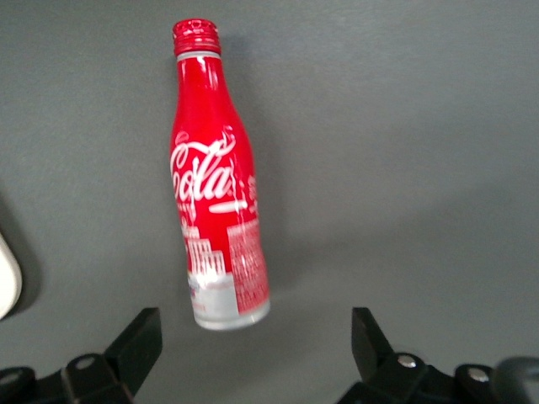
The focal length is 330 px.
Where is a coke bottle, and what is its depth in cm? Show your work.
Pixel: (216, 182)
Opposite edges: (194, 19), (232, 329)
Size in the image = sqrt((232 - 194)^2 + (329 - 19)^2) = 312 px
Actual size ≈ 18.2 cm
Distance from the camera = focal length * actual size / size in the image = 330 * 18.2 / 312 = 19.2 cm
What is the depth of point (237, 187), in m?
0.19
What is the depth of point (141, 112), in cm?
22.2
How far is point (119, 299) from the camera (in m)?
0.24
